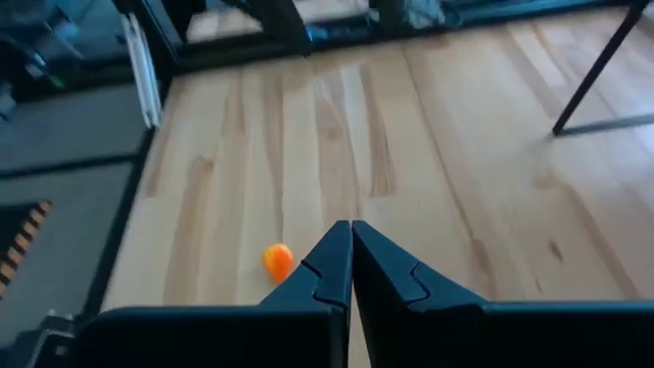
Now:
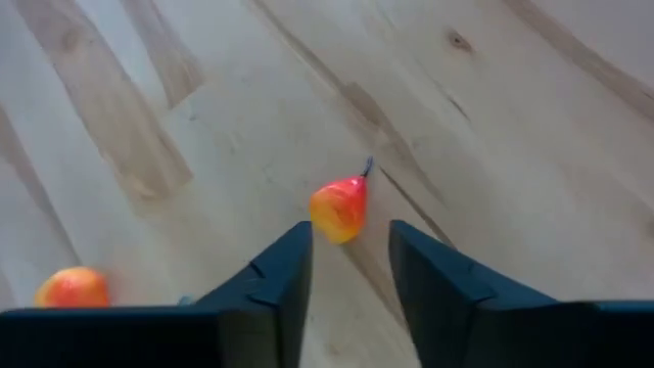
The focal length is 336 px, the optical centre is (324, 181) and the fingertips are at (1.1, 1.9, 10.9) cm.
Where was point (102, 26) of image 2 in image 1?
[353, 136]
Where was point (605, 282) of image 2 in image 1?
out of view
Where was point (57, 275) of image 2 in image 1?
[276, 245]
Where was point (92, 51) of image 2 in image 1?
[342, 148]
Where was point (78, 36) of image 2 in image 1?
[338, 134]
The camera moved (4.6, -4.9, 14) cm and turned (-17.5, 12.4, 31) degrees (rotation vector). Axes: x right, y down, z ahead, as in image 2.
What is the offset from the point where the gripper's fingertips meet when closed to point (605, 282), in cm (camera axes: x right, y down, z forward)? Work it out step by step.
Match in image 1: out of view, so can't triangulate
Estimated depth ≈ 15.6 cm
Right of the camera ≈ 13.3 cm
Down from the camera ≈ 4.8 cm
From the fingertips = (right, down, depth) - fingertips = (13.3, 4.8, 15.6) - (1.1, 1.9, 10.9) = (12.2, 2.9, 4.7) cm
Between the fingers? no
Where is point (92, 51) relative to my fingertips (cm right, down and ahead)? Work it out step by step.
Match in image 1: (342, 148)
Lens distortion: small
Without the rotation = (342, 148) rotated by (17.5, -12.4, -31) degrees = (219, 56)
Disparity in x = 219 - 92 = 127 px
Pixels from centre = 219 - 324 = -105 px
Depth = (focal length × move right - pixels from centre × move ahead) / disparity = (336 × 4.6 - (-105) × 14) / 127 = (1545.6 - (-1470)) / 127 = 3015.6 / 127 = 23.7 cm
Right of the camera ≈ -16.6 cm
Down from the camera ≈ -9.4 cm
From the fingertips = (right, down, depth) - fingertips = (-16.6, -9.4, 23.7) - (1.1, 1.9, 10.9) = (-17.7, -11.3, 12.8) cm
Between the fingers? no
